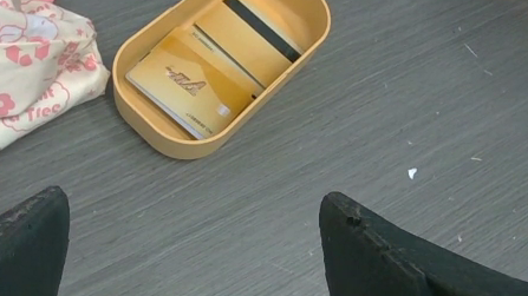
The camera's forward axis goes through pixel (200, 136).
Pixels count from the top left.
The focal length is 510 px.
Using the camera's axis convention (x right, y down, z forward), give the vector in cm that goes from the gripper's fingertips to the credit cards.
(2.0, -7.8, 26.7)
